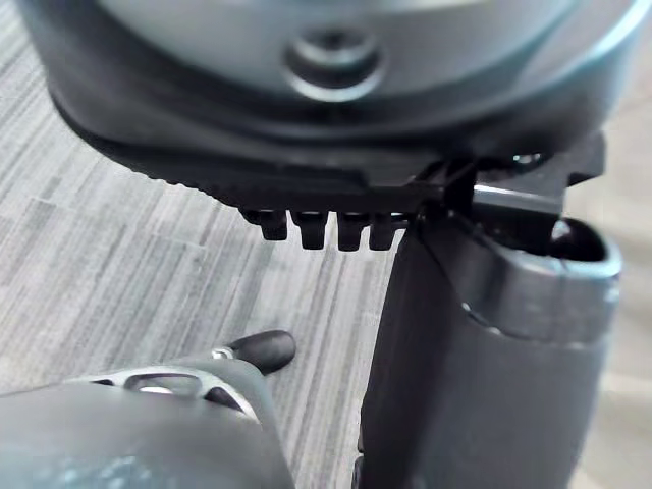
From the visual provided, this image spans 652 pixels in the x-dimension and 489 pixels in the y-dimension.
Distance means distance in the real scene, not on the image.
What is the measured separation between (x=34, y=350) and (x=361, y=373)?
0.53 m

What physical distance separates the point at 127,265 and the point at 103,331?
0.11m

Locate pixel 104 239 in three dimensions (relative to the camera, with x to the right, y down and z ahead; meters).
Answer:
(-0.411, -0.039, 0.526)

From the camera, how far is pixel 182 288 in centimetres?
52.8

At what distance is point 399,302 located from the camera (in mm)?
66

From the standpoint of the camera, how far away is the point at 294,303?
21.91 inches

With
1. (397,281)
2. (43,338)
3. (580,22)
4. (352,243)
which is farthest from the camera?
(43,338)

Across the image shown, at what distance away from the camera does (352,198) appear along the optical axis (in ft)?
0.24

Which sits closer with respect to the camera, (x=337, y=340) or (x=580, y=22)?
(x=580, y=22)

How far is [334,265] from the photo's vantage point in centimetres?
59.0

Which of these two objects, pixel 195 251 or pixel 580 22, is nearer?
pixel 580 22

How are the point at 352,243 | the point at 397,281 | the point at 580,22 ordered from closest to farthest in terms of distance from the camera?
1. the point at 580,22
2. the point at 397,281
3. the point at 352,243

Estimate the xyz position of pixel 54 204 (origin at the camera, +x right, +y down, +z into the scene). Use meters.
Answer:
(-0.502, -0.102, 0.525)

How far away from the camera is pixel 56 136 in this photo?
0.55 metres

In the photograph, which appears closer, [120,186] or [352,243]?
[352,243]

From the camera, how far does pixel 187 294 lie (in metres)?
0.53

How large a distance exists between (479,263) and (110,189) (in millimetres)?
680

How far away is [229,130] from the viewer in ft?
0.17

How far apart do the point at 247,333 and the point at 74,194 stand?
0.40m

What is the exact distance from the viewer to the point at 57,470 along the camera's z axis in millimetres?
114

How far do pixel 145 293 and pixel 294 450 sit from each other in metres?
0.36

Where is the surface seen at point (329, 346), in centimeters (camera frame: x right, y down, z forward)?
(-1.9, 15.3, 54.7)

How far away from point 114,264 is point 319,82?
609 millimetres
